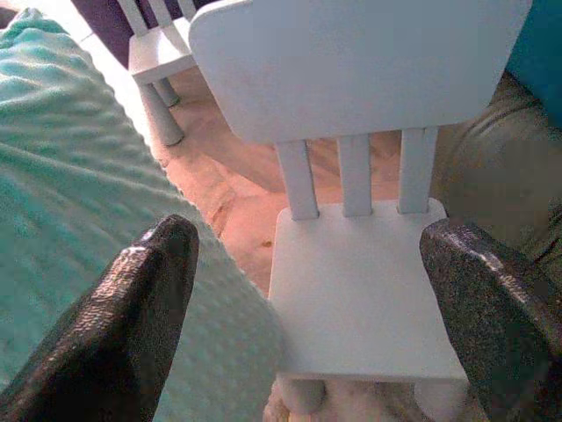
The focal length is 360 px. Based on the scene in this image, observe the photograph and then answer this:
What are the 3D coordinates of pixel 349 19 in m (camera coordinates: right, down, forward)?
(0.071, -0.193, 0.376)

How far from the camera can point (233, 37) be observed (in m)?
0.401

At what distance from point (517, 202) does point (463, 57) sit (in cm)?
18.8

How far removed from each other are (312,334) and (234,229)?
0.543 meters

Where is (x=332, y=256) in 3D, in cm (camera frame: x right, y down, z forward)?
(8.3, 8.9, 58.8)

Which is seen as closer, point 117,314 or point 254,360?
point 117,314

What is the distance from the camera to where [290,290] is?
0.567 m

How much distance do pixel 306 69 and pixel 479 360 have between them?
39.4 centimetres

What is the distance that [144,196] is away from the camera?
9.64 inches

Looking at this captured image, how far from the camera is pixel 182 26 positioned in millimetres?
1213

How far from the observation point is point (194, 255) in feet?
0.316

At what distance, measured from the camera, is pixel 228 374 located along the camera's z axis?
31.2 centimetres

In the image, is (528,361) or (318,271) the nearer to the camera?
(528,361)

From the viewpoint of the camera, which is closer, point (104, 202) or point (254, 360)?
point (104, 202)

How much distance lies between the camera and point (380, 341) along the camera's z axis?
0.491m

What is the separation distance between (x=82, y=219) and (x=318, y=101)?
1.080ft

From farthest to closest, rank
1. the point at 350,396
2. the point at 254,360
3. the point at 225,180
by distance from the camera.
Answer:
the point at 225,180
the point at 350,396
the point at 254,360

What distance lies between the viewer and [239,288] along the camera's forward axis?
366 mm

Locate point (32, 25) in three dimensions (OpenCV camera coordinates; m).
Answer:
(-0.162, -0.115, 0.230)

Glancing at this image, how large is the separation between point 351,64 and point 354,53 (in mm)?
13

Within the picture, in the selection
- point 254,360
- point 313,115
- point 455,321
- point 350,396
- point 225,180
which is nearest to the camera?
point 455,321

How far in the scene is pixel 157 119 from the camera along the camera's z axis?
1205mm

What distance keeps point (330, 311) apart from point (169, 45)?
101.5 cm
